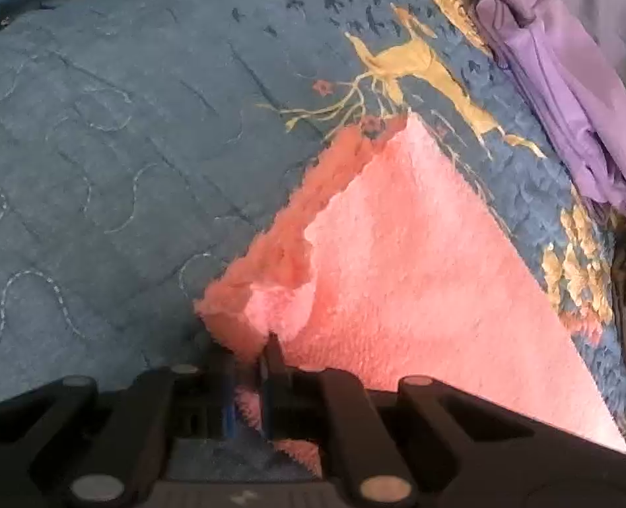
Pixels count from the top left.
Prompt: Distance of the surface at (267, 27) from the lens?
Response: Estimated at 0.231 metres.

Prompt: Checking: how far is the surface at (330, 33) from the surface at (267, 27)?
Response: It's about 0.040 metres.

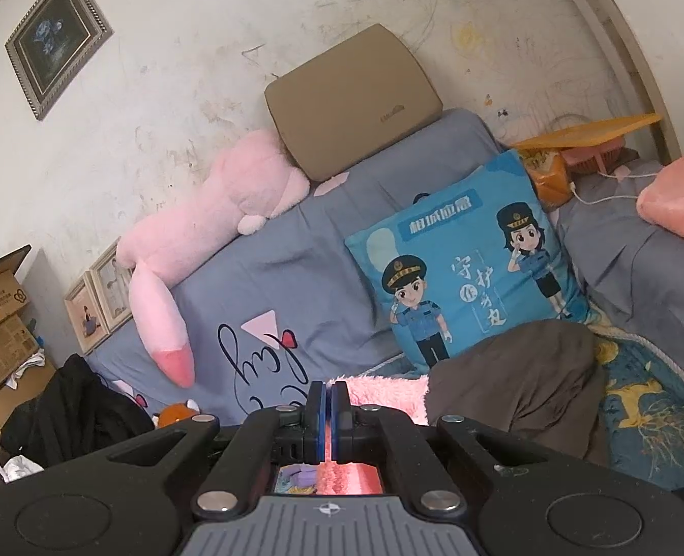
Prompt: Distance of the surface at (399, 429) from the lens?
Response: Estimated at 0.084 metres.

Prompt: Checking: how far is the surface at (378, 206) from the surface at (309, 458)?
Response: It's about 0.753 metres.

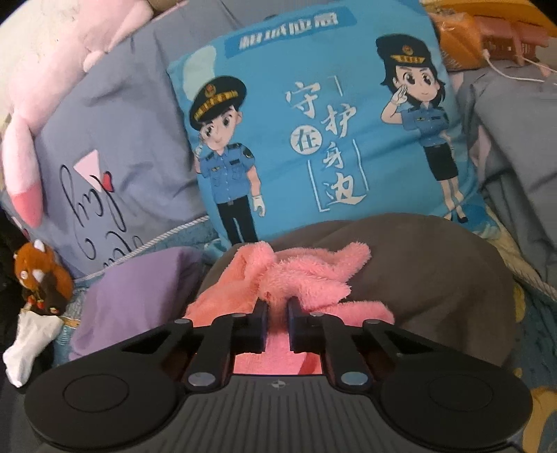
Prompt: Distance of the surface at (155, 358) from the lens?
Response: Estimated at 0.060 metres.

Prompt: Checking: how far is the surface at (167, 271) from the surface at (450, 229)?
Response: It's about 0.309 metres.

